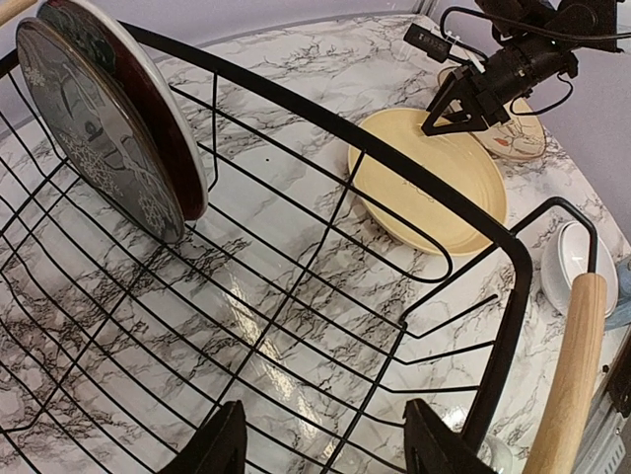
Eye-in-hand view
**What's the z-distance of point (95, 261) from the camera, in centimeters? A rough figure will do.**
The depth is 26 centimeters.

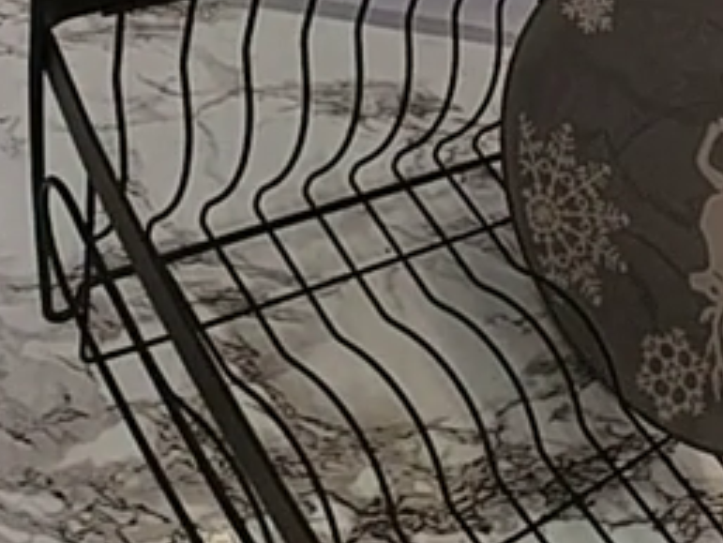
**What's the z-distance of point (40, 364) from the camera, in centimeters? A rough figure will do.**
The depth is 37 centimeters.

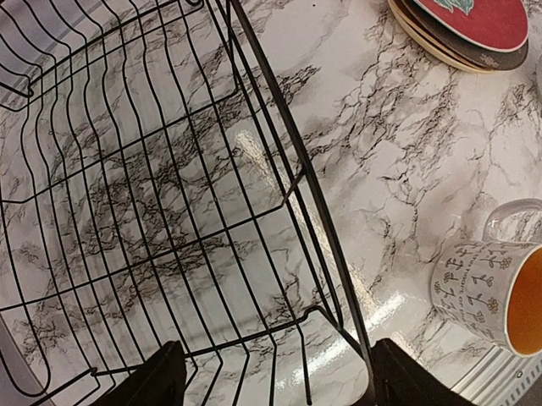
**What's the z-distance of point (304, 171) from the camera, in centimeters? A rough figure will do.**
The depth is 27 centimeters.

